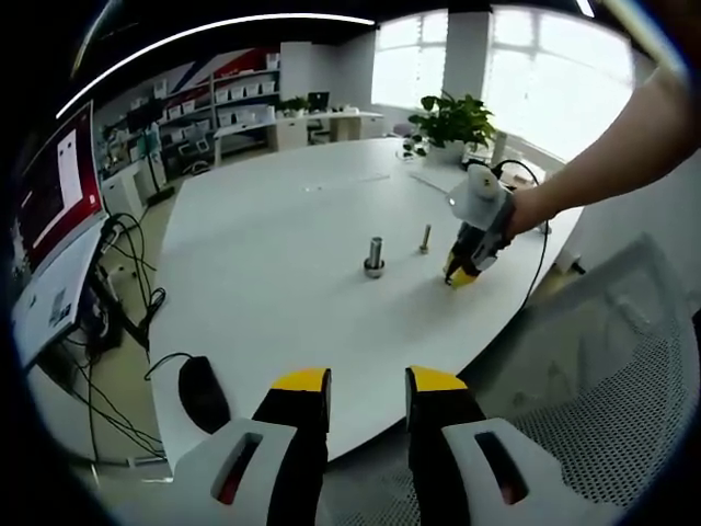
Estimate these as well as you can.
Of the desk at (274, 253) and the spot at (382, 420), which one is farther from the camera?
the desk at (274, 253)

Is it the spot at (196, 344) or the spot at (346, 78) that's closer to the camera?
the spot at (196, 344)

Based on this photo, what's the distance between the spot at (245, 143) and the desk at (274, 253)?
5087 mm

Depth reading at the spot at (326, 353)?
285 mm

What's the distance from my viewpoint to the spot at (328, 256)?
427 mm

